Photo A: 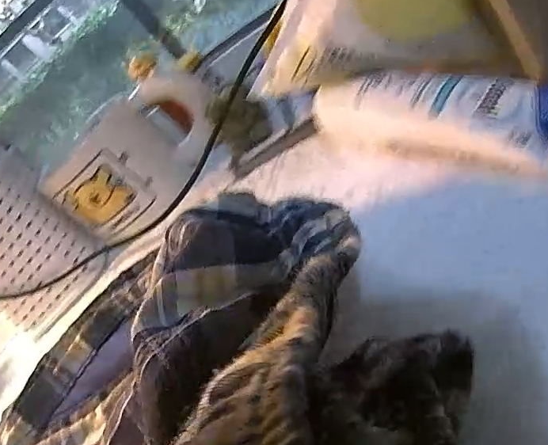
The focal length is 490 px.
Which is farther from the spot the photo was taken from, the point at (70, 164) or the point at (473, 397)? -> point at (70, 164)
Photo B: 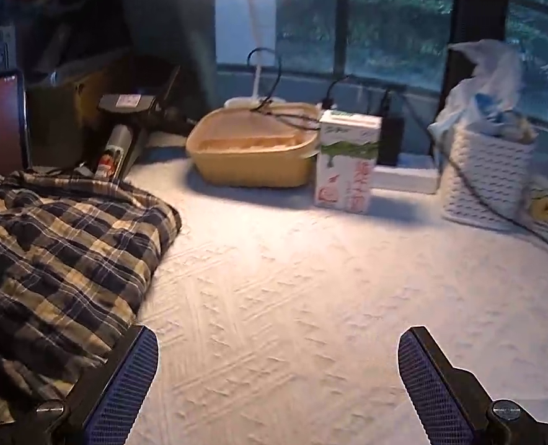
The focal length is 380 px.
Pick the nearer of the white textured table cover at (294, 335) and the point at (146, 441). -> point at (146, 441)
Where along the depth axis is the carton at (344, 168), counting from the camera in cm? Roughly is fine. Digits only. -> 42
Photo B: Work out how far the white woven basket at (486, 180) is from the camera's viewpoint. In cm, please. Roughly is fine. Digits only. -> 38
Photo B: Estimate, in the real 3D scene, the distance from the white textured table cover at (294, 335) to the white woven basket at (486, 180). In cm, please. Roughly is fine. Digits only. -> 28
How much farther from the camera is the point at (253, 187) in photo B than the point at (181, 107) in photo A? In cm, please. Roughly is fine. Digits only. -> 14
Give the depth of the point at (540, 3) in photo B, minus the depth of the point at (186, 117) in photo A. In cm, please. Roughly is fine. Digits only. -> 107
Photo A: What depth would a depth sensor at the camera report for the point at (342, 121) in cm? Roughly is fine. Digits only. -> 24
